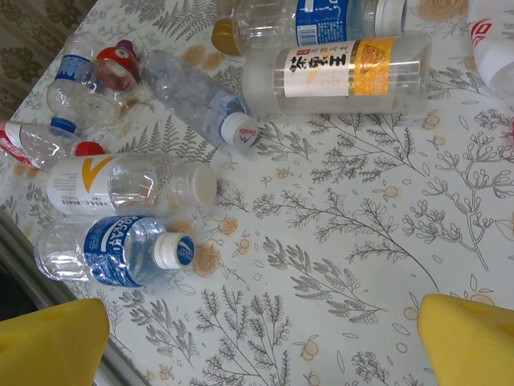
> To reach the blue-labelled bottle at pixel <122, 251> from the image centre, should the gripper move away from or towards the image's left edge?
towards
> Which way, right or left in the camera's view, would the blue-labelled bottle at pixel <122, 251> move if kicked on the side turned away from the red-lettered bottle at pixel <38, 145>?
left
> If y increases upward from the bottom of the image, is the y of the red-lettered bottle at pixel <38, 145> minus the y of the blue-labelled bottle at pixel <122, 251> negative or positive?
positive
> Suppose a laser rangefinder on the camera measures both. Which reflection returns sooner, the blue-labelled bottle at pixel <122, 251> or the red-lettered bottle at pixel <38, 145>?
the blue-labelled bottle
